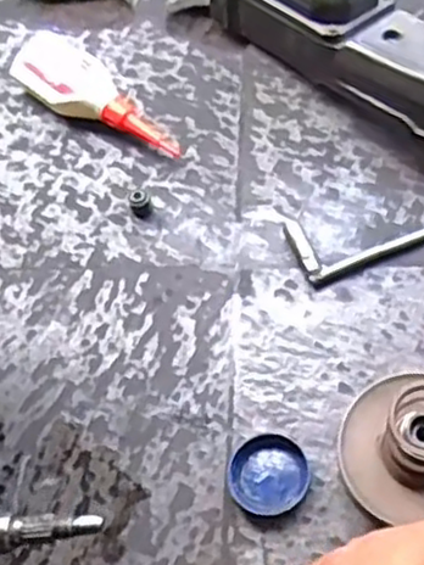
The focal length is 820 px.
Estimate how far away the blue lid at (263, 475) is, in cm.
62.7
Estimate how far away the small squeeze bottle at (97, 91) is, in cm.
78.4
